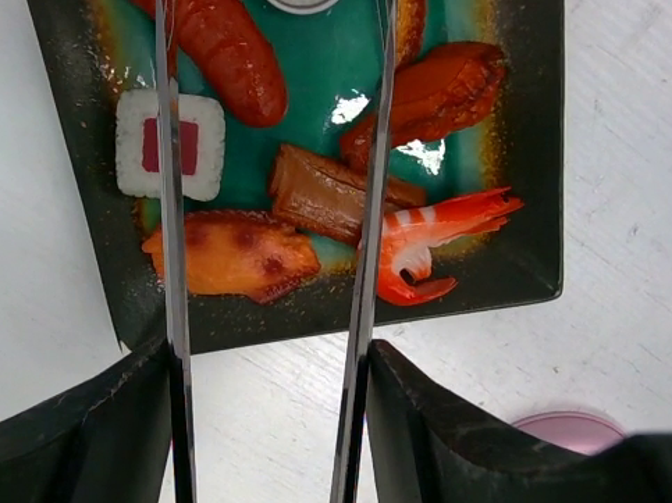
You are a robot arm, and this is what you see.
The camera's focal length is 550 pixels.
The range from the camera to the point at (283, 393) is 11.3 inches.
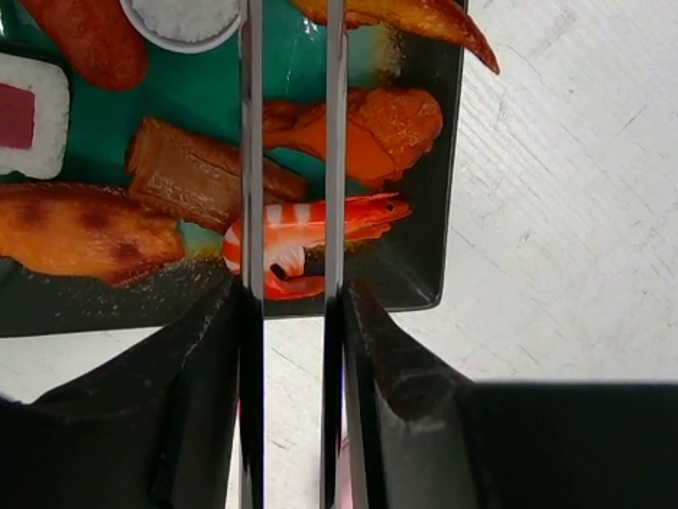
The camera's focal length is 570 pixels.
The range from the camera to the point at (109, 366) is 3.5 inches.
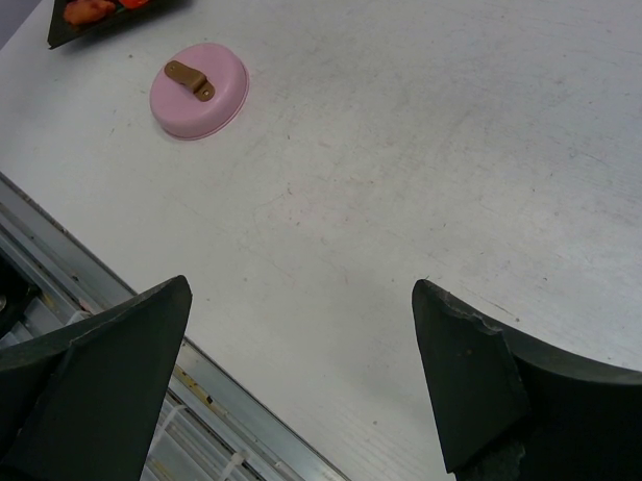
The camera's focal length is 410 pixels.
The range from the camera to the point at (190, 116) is 16.0 inches.
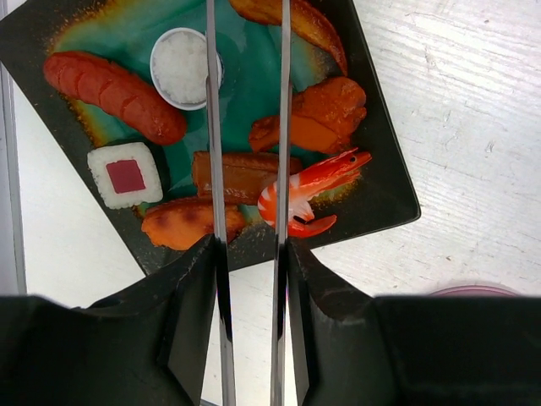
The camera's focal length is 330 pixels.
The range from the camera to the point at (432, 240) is 9.1 inches.
